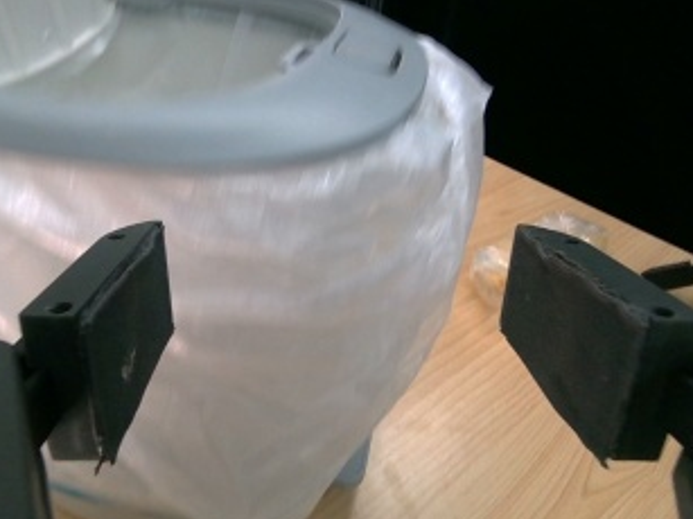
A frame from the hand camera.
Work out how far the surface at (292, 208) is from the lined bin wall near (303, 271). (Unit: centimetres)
1.9
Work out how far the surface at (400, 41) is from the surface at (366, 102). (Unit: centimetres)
5.9
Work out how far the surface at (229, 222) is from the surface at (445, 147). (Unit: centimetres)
6.9
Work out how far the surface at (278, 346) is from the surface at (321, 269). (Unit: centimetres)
2.7
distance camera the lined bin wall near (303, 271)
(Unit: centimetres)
12.7
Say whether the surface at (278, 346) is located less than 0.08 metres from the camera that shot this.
no
